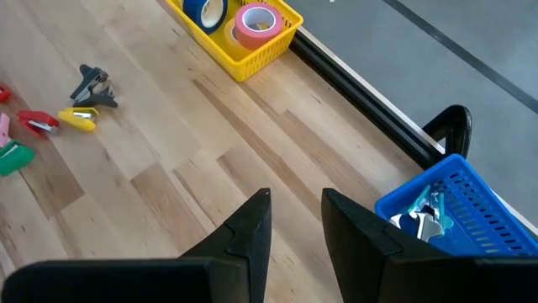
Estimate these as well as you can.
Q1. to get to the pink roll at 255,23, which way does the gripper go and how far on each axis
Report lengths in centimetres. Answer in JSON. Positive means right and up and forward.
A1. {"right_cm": -3.4, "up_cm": 8.7, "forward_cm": 28.2}

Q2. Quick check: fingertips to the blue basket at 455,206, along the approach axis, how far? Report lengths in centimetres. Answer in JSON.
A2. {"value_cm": 16.3}

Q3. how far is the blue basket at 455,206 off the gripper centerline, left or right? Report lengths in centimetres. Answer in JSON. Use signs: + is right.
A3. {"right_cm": 19.0}

